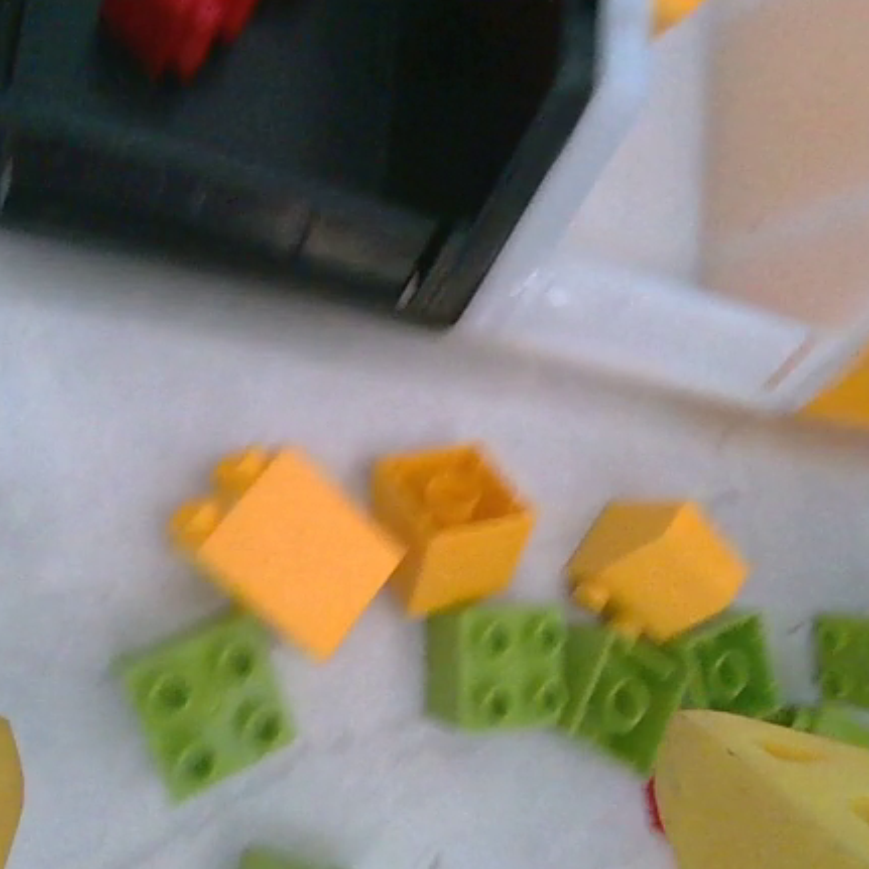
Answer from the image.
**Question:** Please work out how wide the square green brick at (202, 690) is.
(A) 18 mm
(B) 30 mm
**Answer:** B

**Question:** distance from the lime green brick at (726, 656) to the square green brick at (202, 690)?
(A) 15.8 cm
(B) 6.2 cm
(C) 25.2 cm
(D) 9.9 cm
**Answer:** A

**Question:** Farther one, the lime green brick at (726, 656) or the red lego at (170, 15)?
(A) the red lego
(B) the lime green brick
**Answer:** B

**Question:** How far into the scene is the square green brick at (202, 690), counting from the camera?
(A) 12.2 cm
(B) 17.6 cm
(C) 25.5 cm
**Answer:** B

